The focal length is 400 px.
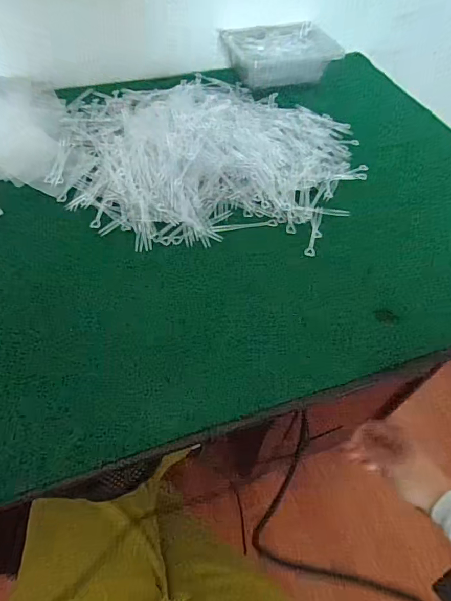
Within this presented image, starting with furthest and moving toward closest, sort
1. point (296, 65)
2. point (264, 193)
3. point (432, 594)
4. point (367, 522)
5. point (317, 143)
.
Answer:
1. point (296, 65)
2. point (317, 143)
3. point (264, 193)
4. point (367, 522)
5. point (432, 594)

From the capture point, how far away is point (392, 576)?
40.0 cm

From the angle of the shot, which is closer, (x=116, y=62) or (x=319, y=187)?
(x=319, y=187)

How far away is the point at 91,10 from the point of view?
0.743 metres

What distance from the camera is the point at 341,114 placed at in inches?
26.45

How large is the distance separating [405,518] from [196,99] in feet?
1.935

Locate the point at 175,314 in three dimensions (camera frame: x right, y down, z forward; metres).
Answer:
(-0.057, 0.016, 0.453)

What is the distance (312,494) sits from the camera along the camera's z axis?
18.47 inches

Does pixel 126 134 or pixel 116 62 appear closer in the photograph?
pixel 126 134

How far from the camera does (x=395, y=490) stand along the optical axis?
16.71 inches

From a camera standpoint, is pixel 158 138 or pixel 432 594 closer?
pixel 432 594

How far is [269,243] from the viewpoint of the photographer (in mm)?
471

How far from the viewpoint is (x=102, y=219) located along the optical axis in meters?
0.473

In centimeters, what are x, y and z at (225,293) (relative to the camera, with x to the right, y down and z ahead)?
(0.0, -0.8, 45.7)

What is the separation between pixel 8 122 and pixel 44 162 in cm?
8.7

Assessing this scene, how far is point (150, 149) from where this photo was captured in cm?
50.5

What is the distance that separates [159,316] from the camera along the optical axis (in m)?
0.452

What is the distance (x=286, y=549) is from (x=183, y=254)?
35.8cm

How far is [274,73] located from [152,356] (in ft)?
1.601

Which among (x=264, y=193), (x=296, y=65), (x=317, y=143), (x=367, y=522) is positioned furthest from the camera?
(x=296, y=65)

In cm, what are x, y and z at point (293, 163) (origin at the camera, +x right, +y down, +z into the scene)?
(9.1, -18.2, 52.8)

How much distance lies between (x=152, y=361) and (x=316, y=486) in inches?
9.61

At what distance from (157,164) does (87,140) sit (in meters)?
0.135
